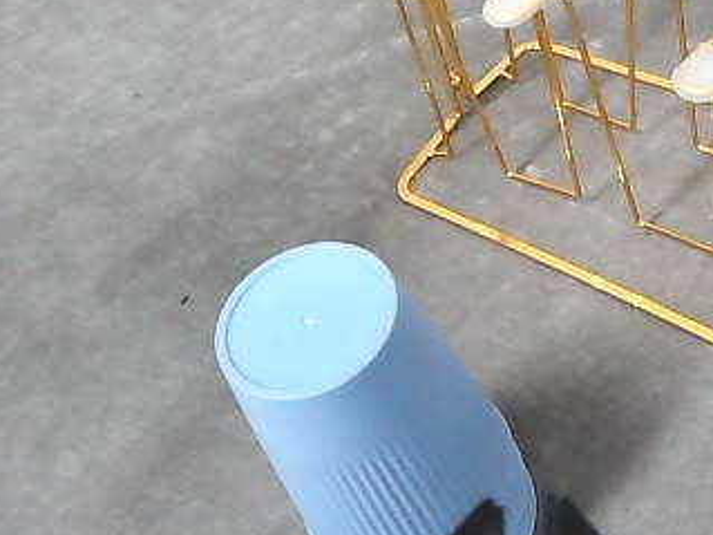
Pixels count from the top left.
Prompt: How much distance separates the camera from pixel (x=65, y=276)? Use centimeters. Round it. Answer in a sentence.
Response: It's about 57 centimetres away.

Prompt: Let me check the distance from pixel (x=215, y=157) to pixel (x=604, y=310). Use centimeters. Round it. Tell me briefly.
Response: roughly 26 centimetres

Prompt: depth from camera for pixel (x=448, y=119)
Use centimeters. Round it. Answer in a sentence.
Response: The depth is 55 centimetres.

